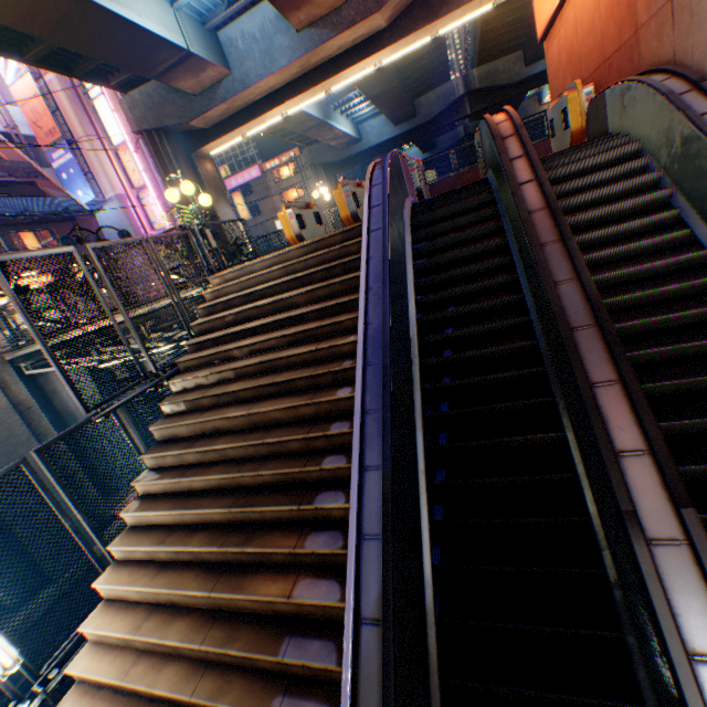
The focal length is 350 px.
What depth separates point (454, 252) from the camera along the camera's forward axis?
5.56m

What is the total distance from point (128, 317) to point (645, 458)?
707 centimetres

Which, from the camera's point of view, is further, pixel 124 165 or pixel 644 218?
pixel 124 165

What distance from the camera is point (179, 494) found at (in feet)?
16.6

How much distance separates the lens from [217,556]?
13.9 feet

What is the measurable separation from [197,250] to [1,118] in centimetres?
3377

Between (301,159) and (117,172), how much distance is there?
2527 centimetres

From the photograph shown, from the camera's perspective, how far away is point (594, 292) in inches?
125

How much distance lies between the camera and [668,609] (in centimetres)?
201

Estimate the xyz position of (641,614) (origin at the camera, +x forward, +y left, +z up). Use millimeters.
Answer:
(2301, -1873, -1700)

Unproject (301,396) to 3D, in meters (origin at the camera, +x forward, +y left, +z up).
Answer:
(4.91, 0.73, -0.59)

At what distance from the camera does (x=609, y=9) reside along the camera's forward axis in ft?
20.5

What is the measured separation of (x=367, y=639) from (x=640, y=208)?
19.2 feet

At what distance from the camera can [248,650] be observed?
11.3 ft

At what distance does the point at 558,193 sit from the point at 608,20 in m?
3.98

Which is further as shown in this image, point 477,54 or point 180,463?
point 477,54

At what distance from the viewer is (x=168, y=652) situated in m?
3.98

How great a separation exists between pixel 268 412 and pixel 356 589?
107 inches

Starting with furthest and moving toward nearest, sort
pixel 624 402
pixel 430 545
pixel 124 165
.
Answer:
pixel 124 165 > pixel 430 545 > pixel 624 402

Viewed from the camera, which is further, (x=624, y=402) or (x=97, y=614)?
(x=97, y=614)

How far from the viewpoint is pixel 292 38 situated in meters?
13.9

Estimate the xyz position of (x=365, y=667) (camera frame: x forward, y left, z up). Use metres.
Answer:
(2.48, -0.08, -2.20)

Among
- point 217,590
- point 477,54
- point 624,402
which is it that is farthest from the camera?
point 477,54
